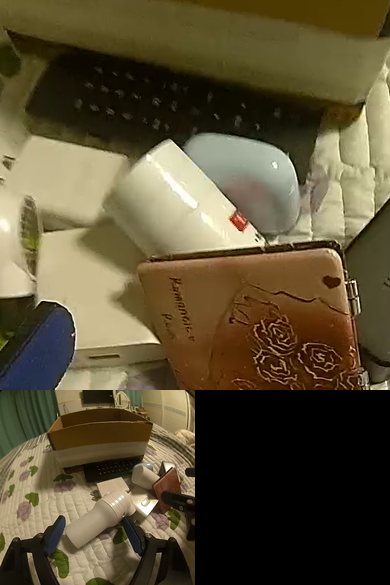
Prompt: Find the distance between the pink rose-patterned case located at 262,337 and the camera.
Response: 131 mm

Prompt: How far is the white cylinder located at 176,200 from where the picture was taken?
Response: 150 mm

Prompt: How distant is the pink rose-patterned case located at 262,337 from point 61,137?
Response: 145 mm

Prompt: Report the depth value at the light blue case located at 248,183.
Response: 182 mm

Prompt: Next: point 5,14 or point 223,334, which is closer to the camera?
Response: point 223,334

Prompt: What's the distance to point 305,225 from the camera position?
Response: 190 mm

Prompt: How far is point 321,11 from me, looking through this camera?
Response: 148 mm

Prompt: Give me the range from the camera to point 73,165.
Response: 195 mm

